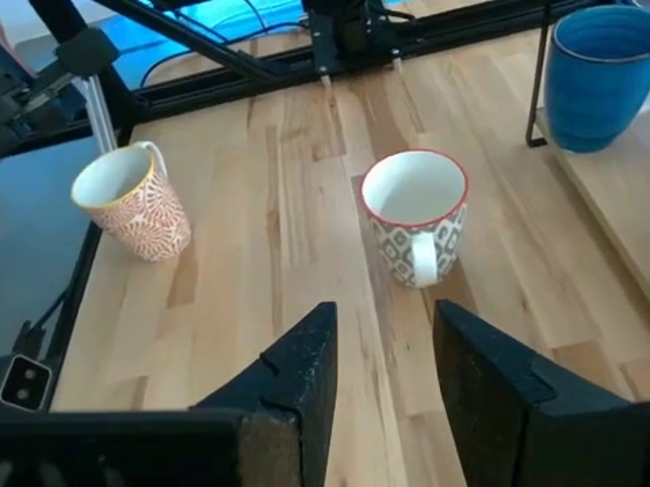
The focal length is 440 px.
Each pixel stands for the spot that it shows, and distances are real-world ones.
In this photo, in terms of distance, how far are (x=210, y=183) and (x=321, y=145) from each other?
150 millimetres

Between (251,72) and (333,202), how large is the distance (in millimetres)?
275

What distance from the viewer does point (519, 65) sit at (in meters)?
0.58

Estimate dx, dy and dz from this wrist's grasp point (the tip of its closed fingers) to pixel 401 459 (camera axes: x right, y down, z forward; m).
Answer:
(0.041, 0.142, 0.214)

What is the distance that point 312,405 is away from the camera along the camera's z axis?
0.07 m

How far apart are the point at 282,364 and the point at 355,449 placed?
29.9cm

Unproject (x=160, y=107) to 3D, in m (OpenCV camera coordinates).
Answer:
(-0.249, -0.207, 0.678)

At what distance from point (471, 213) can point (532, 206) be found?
0.197ft

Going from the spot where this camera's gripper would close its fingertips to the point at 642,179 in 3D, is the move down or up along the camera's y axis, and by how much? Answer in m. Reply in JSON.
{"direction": "up", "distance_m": 0.075}

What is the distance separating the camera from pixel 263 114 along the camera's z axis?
25.05 inches

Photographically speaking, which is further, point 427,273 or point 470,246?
point 470,246

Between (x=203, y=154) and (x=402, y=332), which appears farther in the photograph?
(x=203, y=154)

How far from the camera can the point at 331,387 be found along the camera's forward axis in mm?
89

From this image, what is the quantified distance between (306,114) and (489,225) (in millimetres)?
308

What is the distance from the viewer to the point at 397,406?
347 mm

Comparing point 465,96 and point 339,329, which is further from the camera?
point 465,96

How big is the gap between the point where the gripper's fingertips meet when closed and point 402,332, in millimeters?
287

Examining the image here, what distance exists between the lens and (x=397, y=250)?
350 mm

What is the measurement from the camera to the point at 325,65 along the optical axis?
0.63 m

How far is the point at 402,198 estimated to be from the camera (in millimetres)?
384

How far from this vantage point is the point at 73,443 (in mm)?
36

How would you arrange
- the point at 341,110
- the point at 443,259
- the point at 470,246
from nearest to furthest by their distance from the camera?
the point at 443,259 < the point at 470,246 < the point at 341,110

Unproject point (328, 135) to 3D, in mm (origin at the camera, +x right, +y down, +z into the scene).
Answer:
(5, -140, 574)

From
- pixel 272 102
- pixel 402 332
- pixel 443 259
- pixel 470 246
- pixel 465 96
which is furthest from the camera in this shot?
pixel 272 102

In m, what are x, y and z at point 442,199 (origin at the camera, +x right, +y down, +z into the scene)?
(0.100, -0.037, 0.370)

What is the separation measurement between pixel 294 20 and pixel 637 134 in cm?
60.8

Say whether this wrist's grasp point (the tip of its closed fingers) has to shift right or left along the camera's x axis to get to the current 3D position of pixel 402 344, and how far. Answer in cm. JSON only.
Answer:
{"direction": "right", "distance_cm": 5.2}
